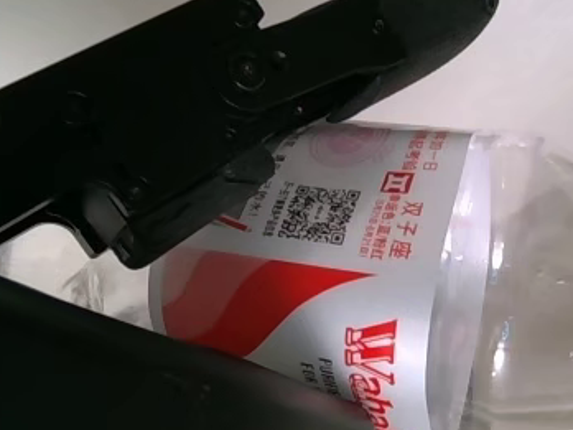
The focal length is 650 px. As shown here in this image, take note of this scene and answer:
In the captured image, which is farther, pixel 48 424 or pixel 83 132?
pixel 83 132

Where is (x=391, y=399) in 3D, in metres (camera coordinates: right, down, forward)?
(0.016, 0.027, 0.094)

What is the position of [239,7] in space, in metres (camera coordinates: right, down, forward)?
(-0.006, -0.028, 0.090)

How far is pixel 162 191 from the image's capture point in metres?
0.081

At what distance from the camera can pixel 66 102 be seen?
0.079 m

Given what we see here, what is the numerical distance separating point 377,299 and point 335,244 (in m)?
0.010

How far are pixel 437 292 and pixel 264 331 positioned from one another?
1.10 inches

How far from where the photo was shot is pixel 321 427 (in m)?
0.084

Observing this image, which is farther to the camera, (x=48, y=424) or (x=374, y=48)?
(x=374, y=48)

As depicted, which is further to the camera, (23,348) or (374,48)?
(374,48)

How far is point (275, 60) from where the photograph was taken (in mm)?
90

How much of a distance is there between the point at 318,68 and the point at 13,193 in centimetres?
4.3

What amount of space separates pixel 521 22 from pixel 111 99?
1.061ft

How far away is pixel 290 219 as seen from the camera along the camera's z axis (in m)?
0.100

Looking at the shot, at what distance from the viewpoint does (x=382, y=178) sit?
0.321ft

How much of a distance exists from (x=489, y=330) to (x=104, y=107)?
5.9cm

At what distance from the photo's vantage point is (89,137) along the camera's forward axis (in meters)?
0.079

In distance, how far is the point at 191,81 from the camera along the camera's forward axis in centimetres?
8.5

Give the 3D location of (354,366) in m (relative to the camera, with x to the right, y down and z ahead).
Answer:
(0.010, 0.022, 0.095)

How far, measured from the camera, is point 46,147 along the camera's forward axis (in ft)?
0.254

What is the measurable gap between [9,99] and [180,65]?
0.021m
